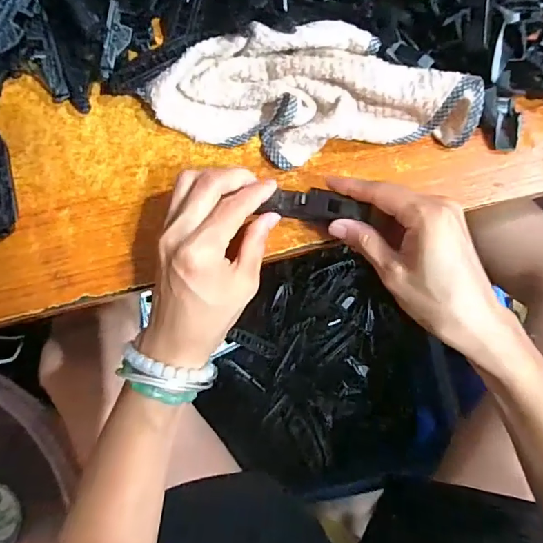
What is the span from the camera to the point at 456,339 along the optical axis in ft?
0.890

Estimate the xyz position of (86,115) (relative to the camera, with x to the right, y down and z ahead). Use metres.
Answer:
(-0.136, -0.119, 0.342)

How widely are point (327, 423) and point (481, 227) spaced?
31.6 cm

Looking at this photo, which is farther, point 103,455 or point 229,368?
point 229,368

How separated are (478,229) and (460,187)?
17.0 centimetres

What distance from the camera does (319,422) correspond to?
24.55 inches

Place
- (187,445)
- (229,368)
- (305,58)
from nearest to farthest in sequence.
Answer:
(305,58) → (187,445) → (229,368)

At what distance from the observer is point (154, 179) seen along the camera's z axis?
1.111 ft

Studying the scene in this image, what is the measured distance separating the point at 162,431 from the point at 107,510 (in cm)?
5.2

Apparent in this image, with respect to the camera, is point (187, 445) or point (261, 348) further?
point (261, 348)

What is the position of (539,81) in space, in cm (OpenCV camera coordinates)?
(19.5, -14.0, 31.5)

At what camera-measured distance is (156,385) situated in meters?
0.305

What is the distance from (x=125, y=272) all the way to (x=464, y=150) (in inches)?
10.22

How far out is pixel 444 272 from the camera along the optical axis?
26.1cm

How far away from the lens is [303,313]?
656mm

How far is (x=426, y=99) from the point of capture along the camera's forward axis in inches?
12.05

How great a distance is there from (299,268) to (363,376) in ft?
0.568

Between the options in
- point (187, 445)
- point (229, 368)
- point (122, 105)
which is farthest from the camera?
point (229, 368)

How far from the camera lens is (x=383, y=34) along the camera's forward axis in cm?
31.2

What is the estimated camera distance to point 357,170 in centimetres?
33.4

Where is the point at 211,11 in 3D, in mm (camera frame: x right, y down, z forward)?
(-44, -193, 323)

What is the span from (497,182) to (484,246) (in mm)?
163
